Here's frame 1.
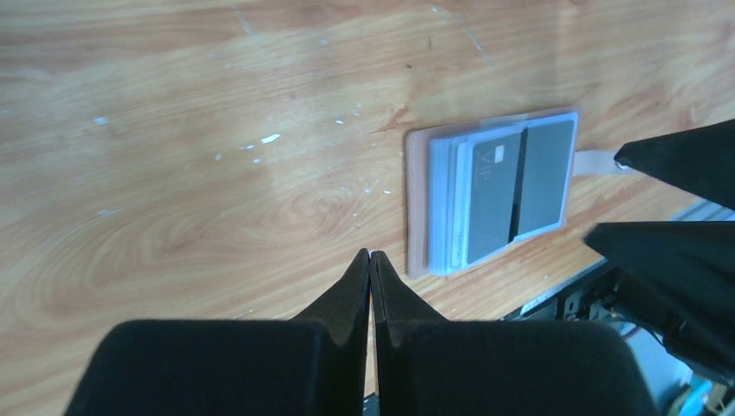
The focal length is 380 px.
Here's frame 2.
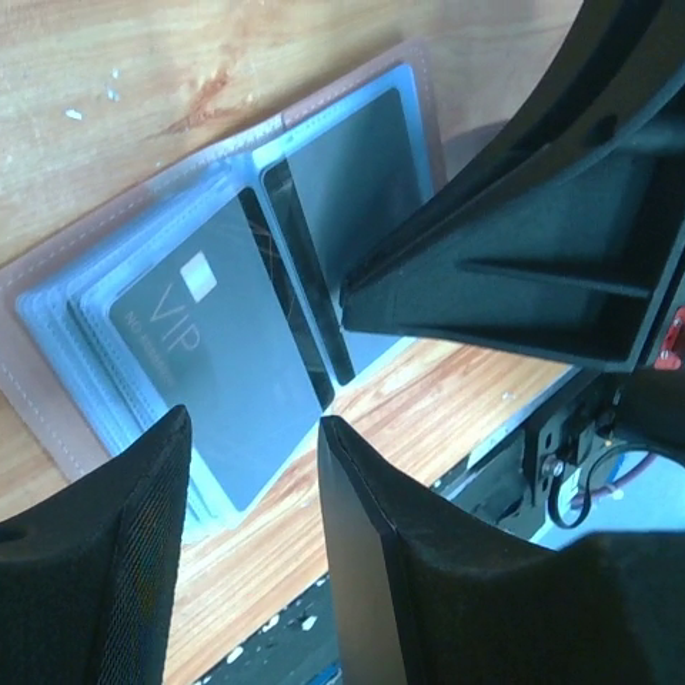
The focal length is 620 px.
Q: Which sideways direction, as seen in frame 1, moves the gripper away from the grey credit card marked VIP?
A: left
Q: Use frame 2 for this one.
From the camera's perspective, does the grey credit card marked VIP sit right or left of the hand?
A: left
